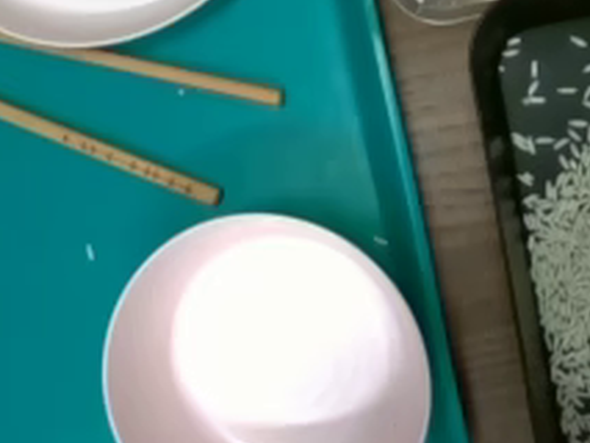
Quick one: depth of point (344, 436)? Report lengths in centimeters. Just the number. Answer: 36
Where along the depth axis is point (78, 436), counting from the camera? Report lengths in centimeters. Just the number. Answer: 39
Estimate the real-world distance between point (78, 436) and point (65, 89). Report lengths in centimeters. Just the number. Answer: 15
Any idea how far point (319, 173) is from point (247, 380)? Report lengths in centimeters. Just the number. Answer: 9
Distance of point (65, 89) from the lens? Report lengths in centimeters. Just the number. Answer: 38
So how far away from us is point (247, 380) in this picture? Report lengths in centimeters. Just the number. Answer: 37
please estimate depth for point (319, 173)
Report lengths in centimeters. Just the number. Answer: 36
